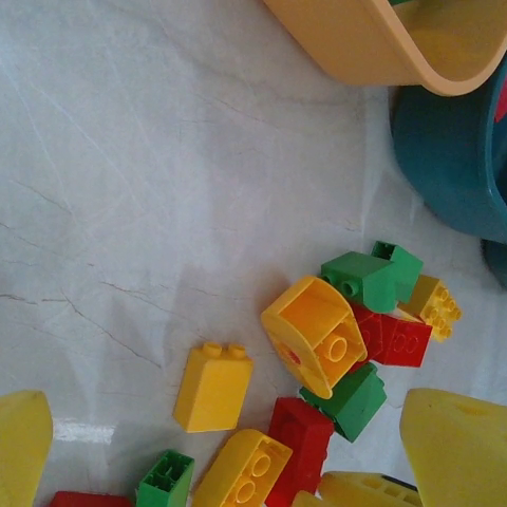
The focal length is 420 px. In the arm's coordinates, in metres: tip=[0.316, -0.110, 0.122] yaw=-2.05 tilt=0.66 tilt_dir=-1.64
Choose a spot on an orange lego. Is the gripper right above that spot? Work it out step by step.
Orange lego: pixel (308, 322)
Going straight down, the gripper lands at: (82, 298)
Gap right in the image ~ 0.099 m
Gap up in the image ~ -0.022 m
Image right, in the arm's axes = (cos(yaw), sin(yaw)) = (cos(-2.05), sin(-2.05)) = (-0.461, -0.887)
Image up, in the arm's axes = (-sin(yaw), cos(yaw)) = (0.887, -0.461)
Move = gap right * image right + gap up * image up = 0.099 * (-0.461, -0.887) + (-0.022) * (0.887, -0.461) = (-0.065, -0.078) m
New position = tip + move = (0.316, -0.110) + (-0.065, -0.078) = (0.251, -0.188) m
Distance to move = sqrt((-0.065)**2 + (-0.078)**2) = 0.102 m
Lined up (within 0.02 m)? 0.102 >= 0.02, so no
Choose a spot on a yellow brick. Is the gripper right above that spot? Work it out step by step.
Yellow brick: pixel (218, 375)
Going straight down, the gripper lands at: (82, 298)
Gap right in the image ~ 0.058 m
Gap up in the image ~ -0.047 m
Image right, in the arm's axes = (cos(yaw), sin(yaw)) = (cos(-2.05), sin(-2.05)) = (-0.461, -0.887)
Image up, in the arm's axes = (-sin(yaw), cos(yaw)) = (0.887, -0.461)
Move = gap right * image right + gap up * image up = 0.058 * (-0.461, -0.887) + (-0.047) * (0.887, -0.461) = (-0.068, -0.030) m
New position = tip + move = (0.316, -0.110) + (-0.068, -0.030) = (0.248, -0.140) m
Distance to move = sqrt((-0.068)**2 + (-0.030)**2) = 0.074 m
Lined up (within 0.02 m)? 0.074 >= 0.02, so no
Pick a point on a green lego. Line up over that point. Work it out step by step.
Green lego: pixel (166, 485)
Going straight down, the gripper lands at: (82, 298)
Gap right in the image ~ 0.028 m
Gap up in the image ~ -0.095 m
Image right, in the arm's axes = (cos(yaw), sin(yaw)) = (cos(-2.05), sin(-2.05)) = (-0.461, -0.887)
Image up, in the arm's axes = (-sin(yaw), cos(yaw)) = (0.887, -0.461)
Move = gap right * image right + gap up * image up = 0.028 * (-0.461, -0.887) + (-0.095) * (0.887, -0.461) = (-0.097, 0.019) m
New position = tip + move = (0.316, -0.110) + (-0.097, 0.019) = (0.219, -0.091) m
Distance to move = sqrt((-0.097)**2 + 0.019**2) = 0.099 m
Lined up before moving (within 0.02 m)? 0.099 >= 0.02, so no
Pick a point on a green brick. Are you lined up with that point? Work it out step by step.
Green brick: pixel (408, 264)
Going straight down, the gripper lands at: (82, 298)
Gap right in the image ~ 0.209 m
Gap up in the image ~ -0.011 m, after correcting for the viewing angle (in raw pixels, the point is above the landing spot)
Image right, in the arm's axes = (cos(yaw), sin(yaw)) = (cos(-2.05), sin(-2.05)) = (-0.461, -0.887)
Image up, in the arm's axes = (-sin(yaw), cos(yaw)) = (0.887, -0.461)
Move = gap right * image right + gap up * image up = 0.209 * (-0.461, -0.887) + (-0.011) * (0.887, -0.461) = (-0.106, -0.180) m
New position = tip + move = (0.316, -0.110) + (-0.106, -0.180) = (0.210, -0.290) m
Distance to move = sqrt((-0.106)**2 + (-0.180)**2) = 0.209 m
Lined up (within 0.02 m)? 0.209 >= 0.02, so no
